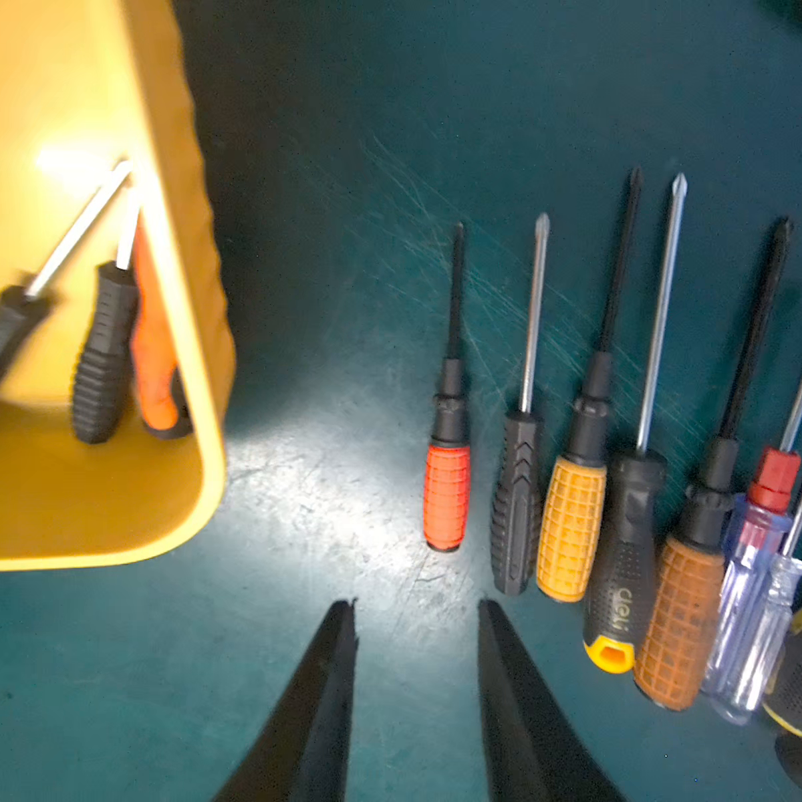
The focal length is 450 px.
To measure how far the flat-blade screwdriver at pixel (514, 513) is from the gripper, holding the tape's zero end at the gripper, which way would the tape run as seen from the camera, left or right? -> Right.
If I widen the canvas only on the side opposite where the flat-blade screwdriver at pixel (514, 513) lies relative to the gripper, do I extend the right or left edge? -> Left.
